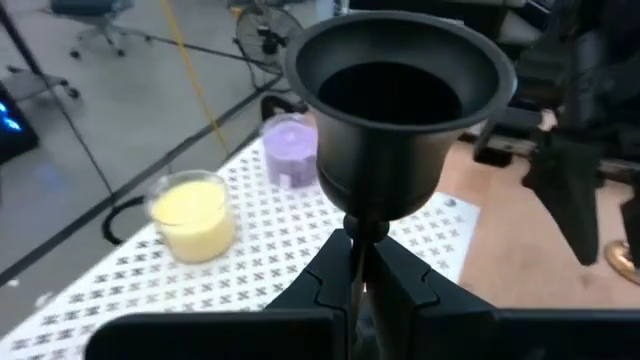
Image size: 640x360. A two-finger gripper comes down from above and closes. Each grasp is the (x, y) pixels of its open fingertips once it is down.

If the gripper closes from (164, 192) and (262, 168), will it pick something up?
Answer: No

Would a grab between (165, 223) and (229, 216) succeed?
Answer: No

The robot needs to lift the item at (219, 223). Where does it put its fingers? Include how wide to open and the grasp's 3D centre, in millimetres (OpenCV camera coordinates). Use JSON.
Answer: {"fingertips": [[143, 246], [248, 207]], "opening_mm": 75, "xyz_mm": [-89, 30, 231]}

